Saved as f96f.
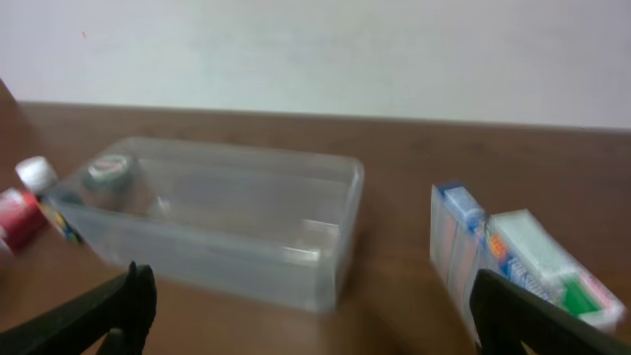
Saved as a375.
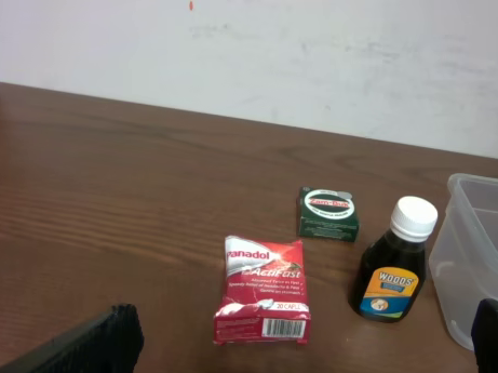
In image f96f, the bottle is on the left.
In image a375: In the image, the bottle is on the right.
